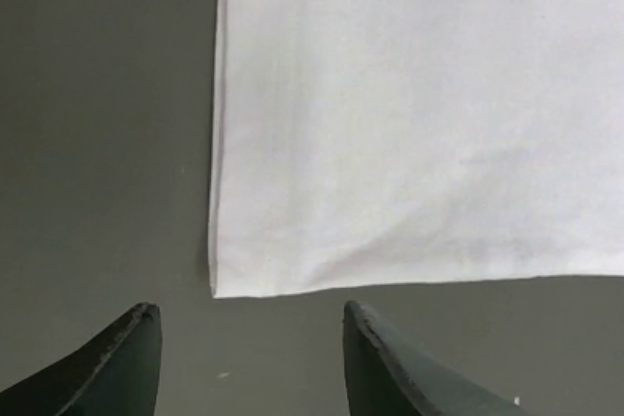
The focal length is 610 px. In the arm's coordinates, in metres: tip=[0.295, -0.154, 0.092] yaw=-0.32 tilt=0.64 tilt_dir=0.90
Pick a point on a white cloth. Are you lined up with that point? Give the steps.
White cloth: at (479, 57)
Going straight down, the gripper lands at: (198, 235)
Offset right in the image ≈ 0.105 m
Offset up in the image ≈ 0.062 m
Image right, in the arm's axes = (cos(yaw), sin(yaw)) = (cos(-0.32), sin(-0.32)) = (0.949, -0.315)
Image up, in the arm's axes = (-sin(yaw), cos(yaw)) = (0.315, 0.949)
Move = offset right × image right + offset up × image up = 0.105 × (0.949, -0.315) + 0.062 × (0.315, 0.949) = (0.119, 0.026) m
Target = tip + move = (0.295, -0.154) + (0.119, 0.026) = (0.414, -0.128) m
Distance to move = √(0.119² + 0.026²) = 0.122 m
Lined up (within 0.02 m)? 0.122 ≥ 0.02, so no
